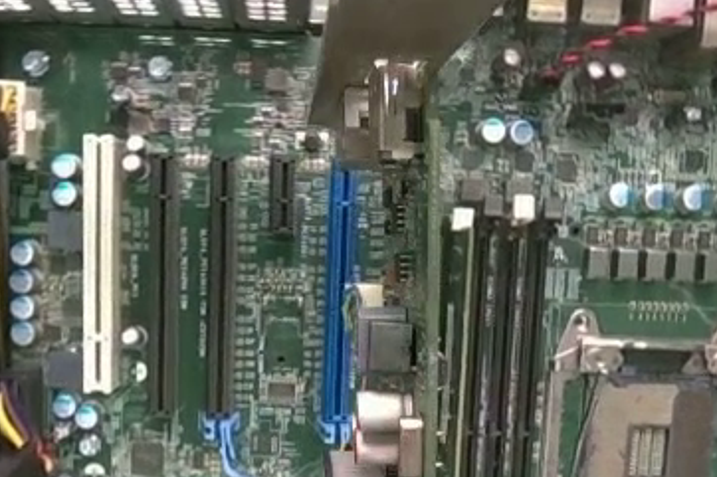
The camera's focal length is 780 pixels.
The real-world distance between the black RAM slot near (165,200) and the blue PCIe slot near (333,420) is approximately 9.4 cm.
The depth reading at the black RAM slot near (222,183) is 26.1 cm.
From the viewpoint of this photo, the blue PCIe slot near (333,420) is 27.2 cm away.
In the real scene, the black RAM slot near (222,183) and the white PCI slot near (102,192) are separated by 4.0 cm, point to point.
